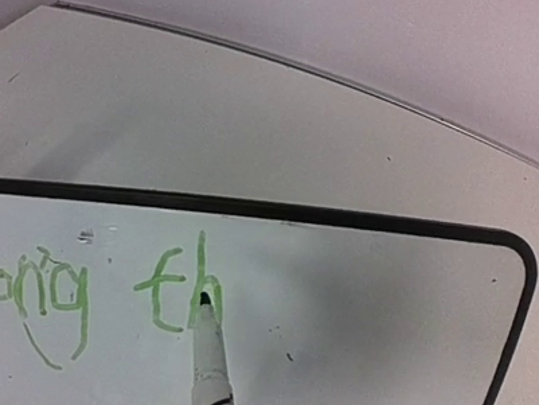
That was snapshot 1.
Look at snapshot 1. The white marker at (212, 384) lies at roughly eleven centimetres from the camera.
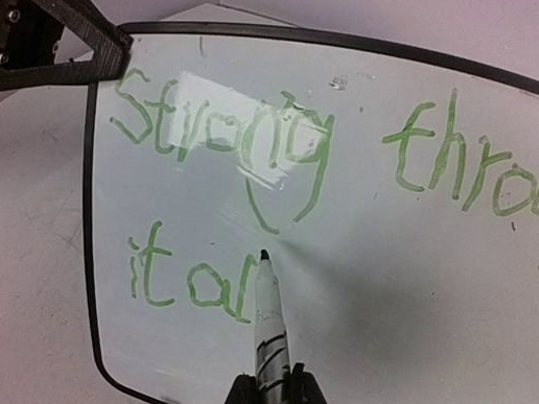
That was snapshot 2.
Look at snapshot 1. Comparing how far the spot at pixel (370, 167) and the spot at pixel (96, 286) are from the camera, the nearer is the spot at pixel (96, 286).
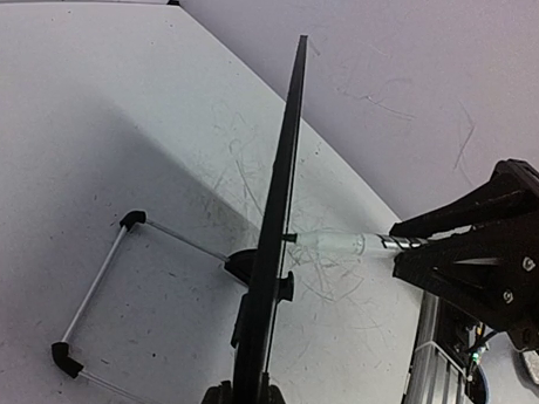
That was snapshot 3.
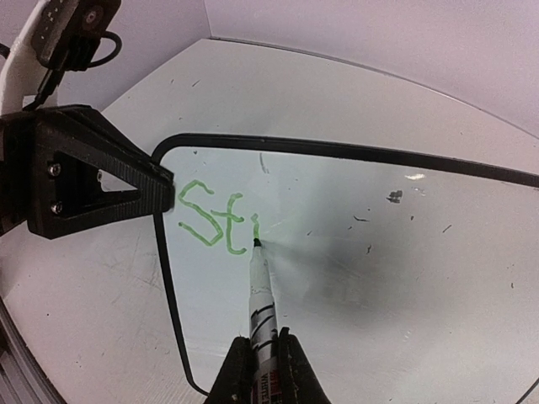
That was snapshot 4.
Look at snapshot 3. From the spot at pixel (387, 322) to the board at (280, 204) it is forty-three centimetres.
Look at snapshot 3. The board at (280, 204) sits twelve centimetres from the camera.
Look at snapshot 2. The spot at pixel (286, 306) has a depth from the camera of sixteen centimetres.
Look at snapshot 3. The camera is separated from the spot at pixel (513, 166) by twenty centimetres.
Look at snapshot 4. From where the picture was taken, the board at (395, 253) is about thirteen centimetres away.
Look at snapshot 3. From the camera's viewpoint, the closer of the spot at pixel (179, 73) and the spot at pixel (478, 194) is the spot at pixel (478, 194).
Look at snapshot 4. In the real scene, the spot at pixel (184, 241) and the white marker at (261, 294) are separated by six centimetres, point to point.
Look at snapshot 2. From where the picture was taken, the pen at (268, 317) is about eleven centimetres away.
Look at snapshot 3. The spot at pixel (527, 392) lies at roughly sixty-four centimetres from the camera.
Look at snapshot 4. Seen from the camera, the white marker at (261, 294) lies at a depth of eleven centimetres.
